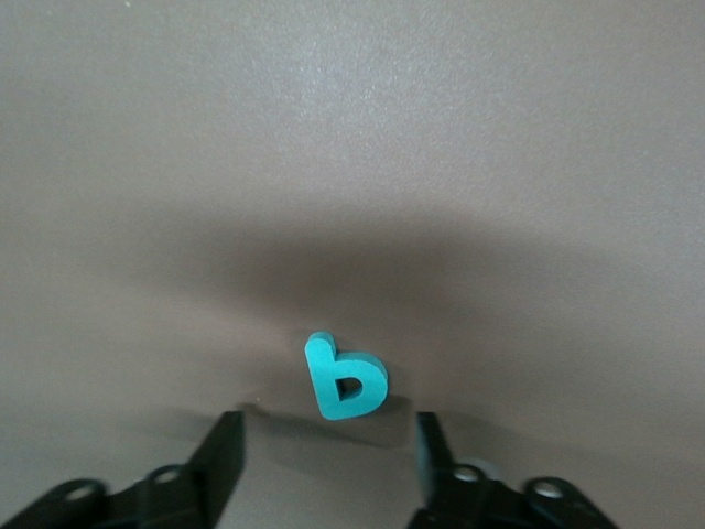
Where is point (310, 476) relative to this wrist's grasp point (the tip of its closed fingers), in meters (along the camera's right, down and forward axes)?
(-0.007, 0.018, 0.000)

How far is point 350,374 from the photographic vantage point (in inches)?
5.84

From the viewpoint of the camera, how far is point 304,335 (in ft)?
0.498

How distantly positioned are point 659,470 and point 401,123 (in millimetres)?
160

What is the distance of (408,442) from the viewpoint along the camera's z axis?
6.32 inches

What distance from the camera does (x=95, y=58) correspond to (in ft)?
0.437

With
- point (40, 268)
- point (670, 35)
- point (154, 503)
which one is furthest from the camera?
point (40, 268)

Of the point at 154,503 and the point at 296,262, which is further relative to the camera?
the point at 296,262

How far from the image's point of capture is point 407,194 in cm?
14.0

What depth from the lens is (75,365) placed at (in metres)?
0.157

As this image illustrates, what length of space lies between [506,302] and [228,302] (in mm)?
97

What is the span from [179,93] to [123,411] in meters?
0.117

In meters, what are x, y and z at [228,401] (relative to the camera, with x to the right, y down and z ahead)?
(-0.047, 0.049, 0.158)

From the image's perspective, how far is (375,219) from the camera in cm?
14.2

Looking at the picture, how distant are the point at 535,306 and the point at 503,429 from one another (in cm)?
4.8

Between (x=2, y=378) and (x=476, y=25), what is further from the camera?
(x=2, y=378)

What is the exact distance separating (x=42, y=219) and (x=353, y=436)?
0.440 ft

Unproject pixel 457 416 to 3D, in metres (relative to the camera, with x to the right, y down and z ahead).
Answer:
(0.038, 0.054, 0.157)

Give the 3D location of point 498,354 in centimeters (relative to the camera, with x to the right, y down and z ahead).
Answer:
(5.1, 3.0, 15.1)

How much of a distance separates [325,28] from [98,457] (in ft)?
0.580

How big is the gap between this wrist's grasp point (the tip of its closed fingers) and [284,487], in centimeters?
2.9

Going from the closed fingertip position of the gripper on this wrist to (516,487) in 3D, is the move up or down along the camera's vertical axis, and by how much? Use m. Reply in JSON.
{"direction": "down", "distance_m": 0.022}

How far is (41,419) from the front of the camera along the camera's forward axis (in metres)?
0.162

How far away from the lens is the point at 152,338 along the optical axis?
154mm

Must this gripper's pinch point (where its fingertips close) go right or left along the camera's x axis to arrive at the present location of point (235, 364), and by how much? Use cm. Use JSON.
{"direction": "left", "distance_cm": 3.4}

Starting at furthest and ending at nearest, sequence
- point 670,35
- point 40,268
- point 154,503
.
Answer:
point 40,268 > point 670,35 > point 154,503
